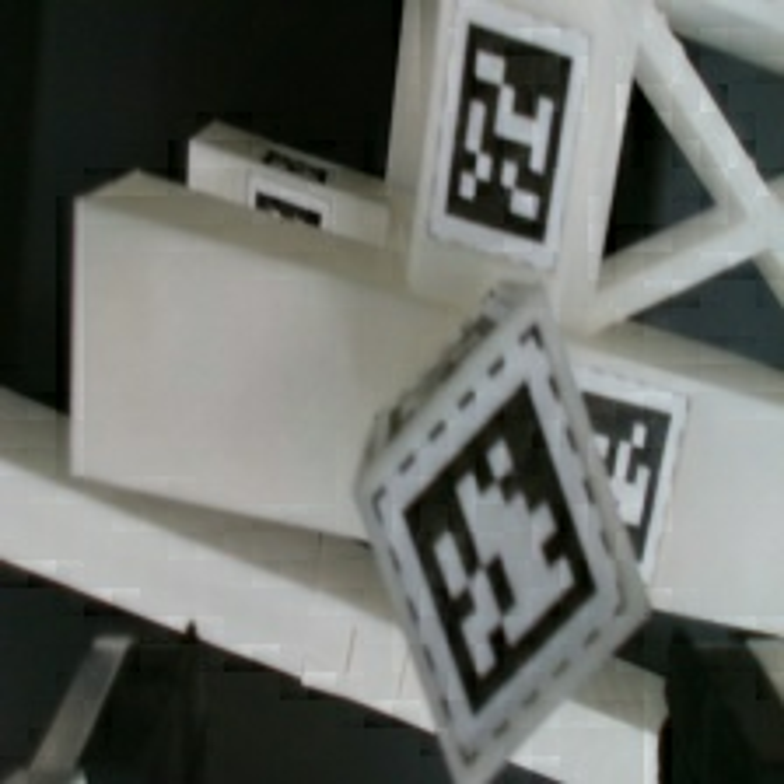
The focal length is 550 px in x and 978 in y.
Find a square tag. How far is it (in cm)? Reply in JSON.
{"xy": [509, 134], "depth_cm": 10.2}
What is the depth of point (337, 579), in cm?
19.8
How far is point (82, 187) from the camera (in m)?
0.194
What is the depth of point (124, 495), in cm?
18.7
